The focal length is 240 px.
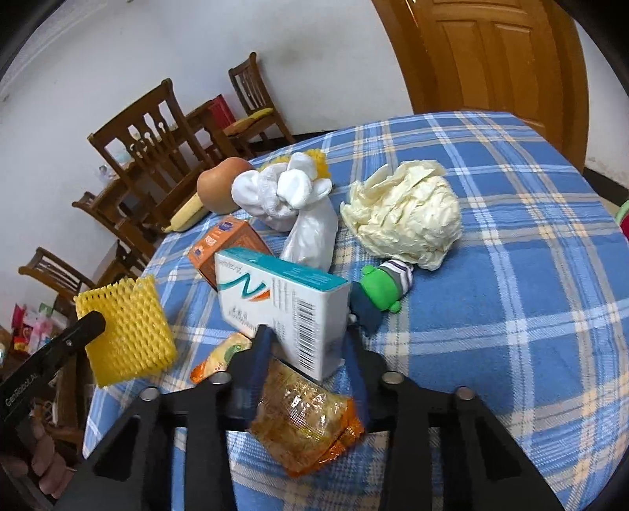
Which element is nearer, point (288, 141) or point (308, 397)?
point (308, 397)

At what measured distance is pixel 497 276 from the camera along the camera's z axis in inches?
4.21

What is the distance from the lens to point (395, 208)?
112mm

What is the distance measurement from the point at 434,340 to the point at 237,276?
10.7 centimetres

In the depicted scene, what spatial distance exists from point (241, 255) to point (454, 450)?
0.430 ft

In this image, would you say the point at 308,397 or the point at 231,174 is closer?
the point at 308,397

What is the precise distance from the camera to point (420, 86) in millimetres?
857

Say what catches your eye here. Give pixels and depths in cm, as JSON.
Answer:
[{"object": "white medicine box", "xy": [275, 307], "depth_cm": 11.0}, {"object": "crumpled cream paper ball", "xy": [405, 212], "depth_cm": 10.8}, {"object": "orange carton", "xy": [228, 244], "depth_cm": 15.3}, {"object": "small green toy", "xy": [385, 287], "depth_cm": 11.7}, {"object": "orange snack packet", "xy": [307, 421], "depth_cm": 9.1}]

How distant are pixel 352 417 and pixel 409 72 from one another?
134.7 centimetres

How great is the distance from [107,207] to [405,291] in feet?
4.133

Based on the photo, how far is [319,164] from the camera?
0.181 meters

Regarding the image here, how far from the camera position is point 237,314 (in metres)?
0.132

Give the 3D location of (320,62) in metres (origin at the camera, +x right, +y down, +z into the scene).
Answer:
(0.072, -1.232, 1.063)

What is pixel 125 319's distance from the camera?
0.483ft

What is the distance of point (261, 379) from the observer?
0.277ft

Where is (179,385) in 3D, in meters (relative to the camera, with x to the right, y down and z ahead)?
(-0.099, 0.089, 0.151)

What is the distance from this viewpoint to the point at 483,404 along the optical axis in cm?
5.4

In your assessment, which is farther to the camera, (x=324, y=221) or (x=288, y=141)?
(x=288, y=141)
